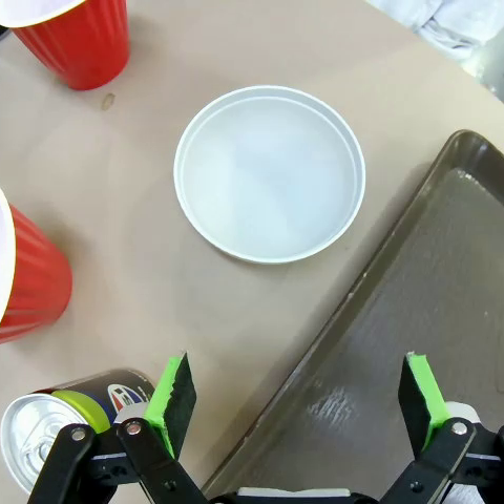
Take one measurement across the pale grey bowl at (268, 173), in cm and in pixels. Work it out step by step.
Actual size ≈ 11.3 cm
Edges: (173, 174), (364, 174)
Size in the image = 364 - 173 = 191 px
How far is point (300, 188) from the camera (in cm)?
26.3
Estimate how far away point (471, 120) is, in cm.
30.1
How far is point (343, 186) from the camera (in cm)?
23.6
